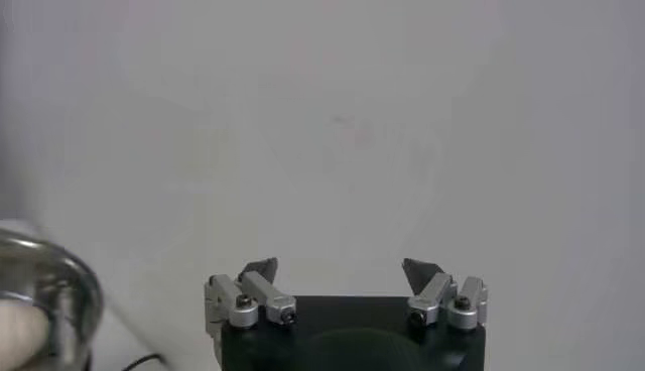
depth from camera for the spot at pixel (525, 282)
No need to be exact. I'd say 30 cm.
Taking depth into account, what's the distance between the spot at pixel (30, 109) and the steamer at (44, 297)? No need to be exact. 70 cm or so.
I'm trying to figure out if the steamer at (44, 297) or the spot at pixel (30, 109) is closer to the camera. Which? It's the steamer at (44, 297).
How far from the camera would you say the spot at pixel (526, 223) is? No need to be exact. Somewhere near 30 cm.
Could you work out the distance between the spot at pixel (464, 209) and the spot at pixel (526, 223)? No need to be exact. Around 5 cm, point to point.
